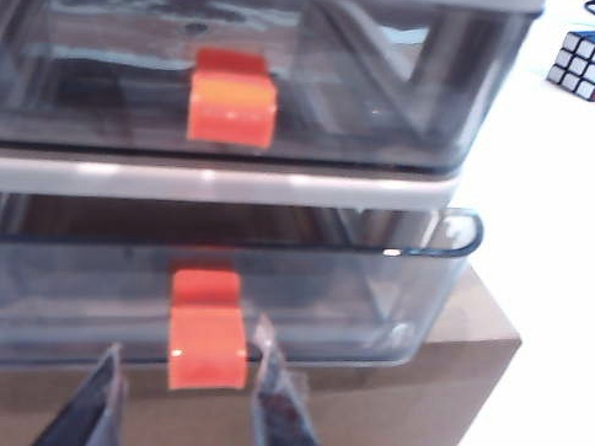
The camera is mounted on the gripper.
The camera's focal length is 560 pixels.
The width across the red handle works out to 1.7 cm.
The maximum extent of the red handle is roughly 2.6 cm.
Relative to the camera, the red handle sits at a depth of 12.1 cm.
